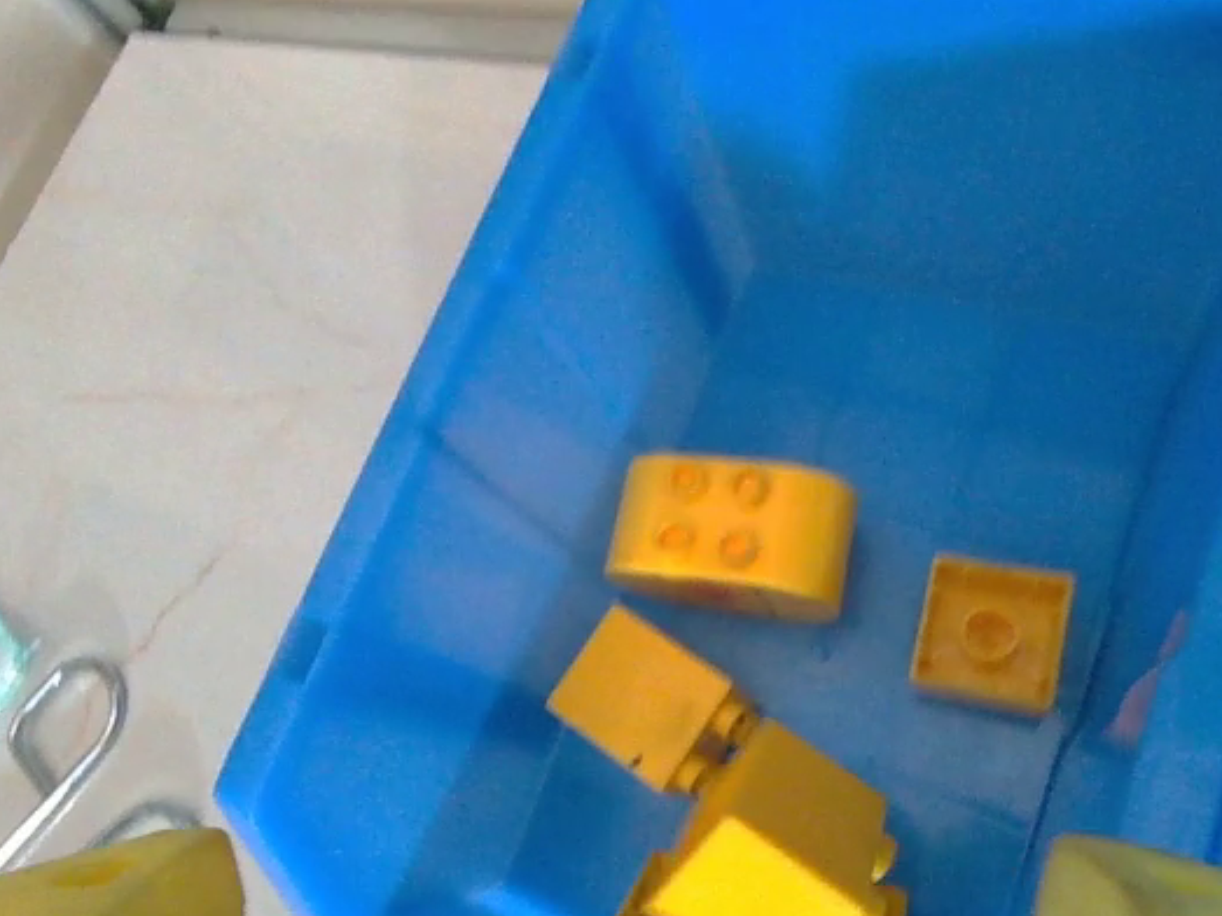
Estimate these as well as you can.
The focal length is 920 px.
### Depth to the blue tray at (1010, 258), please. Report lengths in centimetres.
23.3 cm

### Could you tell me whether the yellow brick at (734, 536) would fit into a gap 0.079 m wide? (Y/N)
Y

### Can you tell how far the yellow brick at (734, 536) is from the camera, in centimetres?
22.3 cm

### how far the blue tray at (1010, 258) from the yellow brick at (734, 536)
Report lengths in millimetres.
101 mm

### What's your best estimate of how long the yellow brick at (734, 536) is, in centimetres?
5.7 cm

